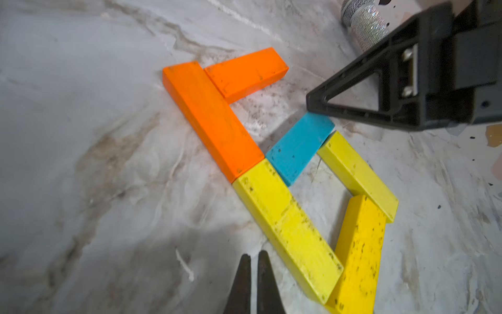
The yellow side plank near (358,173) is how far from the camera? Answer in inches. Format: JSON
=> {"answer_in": 6.5}
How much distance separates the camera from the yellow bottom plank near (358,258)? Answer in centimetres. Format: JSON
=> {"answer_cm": 12.8}
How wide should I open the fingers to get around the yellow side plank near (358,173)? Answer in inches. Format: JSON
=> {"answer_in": 1.2}
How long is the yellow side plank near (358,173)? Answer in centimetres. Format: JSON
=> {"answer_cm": 9.1}
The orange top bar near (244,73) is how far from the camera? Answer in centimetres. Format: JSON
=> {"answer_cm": 15.3}
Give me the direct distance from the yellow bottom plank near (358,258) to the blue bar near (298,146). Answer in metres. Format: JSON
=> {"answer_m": 0.089}
